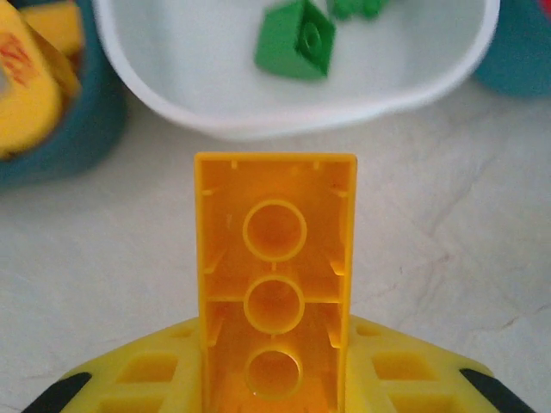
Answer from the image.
nearer the camera, the spot at pixel (x=69, y=118) or the spot at pixel (x=178, y=226): the spot at pixel (x=69, y=118)
depth reading for the spot at pixel (x=433, y=59): 16.3 cm
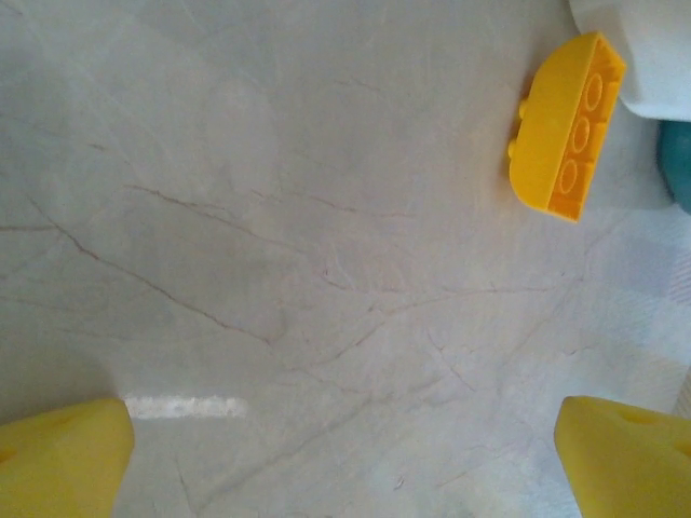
nearer the camera, the spot at pixel (x=275, y=312) or the spot at pixel (x=509, y=432): the spot at pixel (x=275, y=312)
depth reading for the spot at pixel (x=560, y=142): 14.9 cm
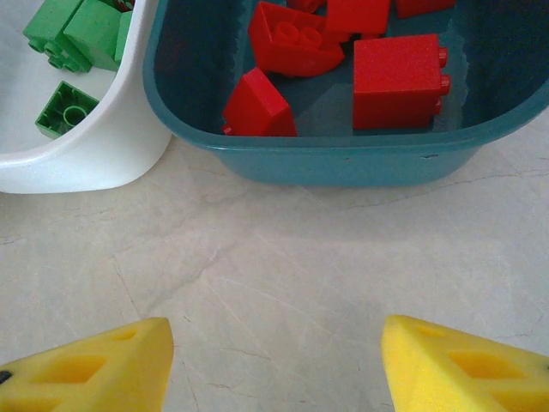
nearer the camera, the spot at pixel (x=31, y=106) or the spot at pixel (x=418, y=310): the spot at pixel (x=418, y=310)
depth reading for the spot at pixel (x=434, y=48): 15.4 cm
